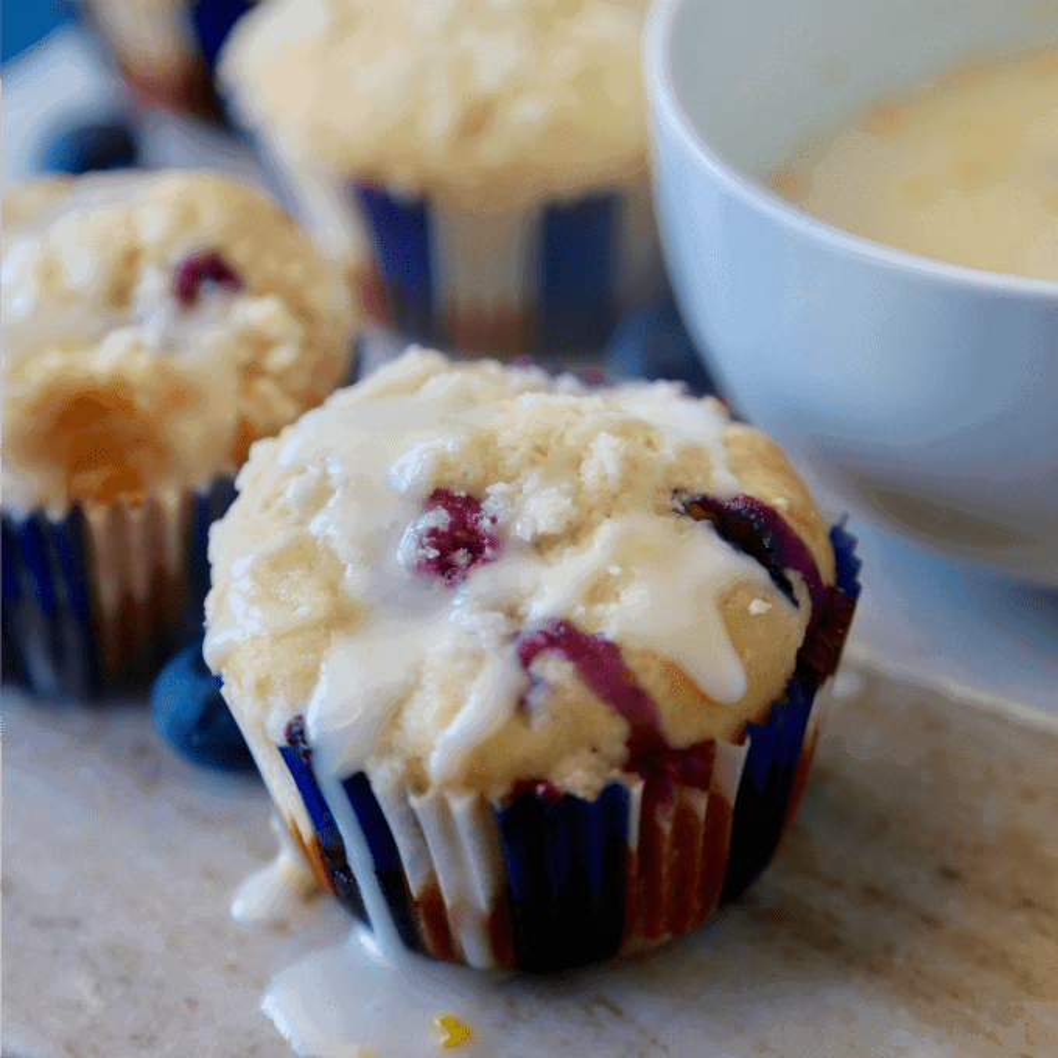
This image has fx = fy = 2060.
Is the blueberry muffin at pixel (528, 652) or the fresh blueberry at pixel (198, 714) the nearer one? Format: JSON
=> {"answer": "blueberry muffin"}
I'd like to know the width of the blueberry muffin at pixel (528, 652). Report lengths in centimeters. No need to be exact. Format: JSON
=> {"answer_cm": 7}
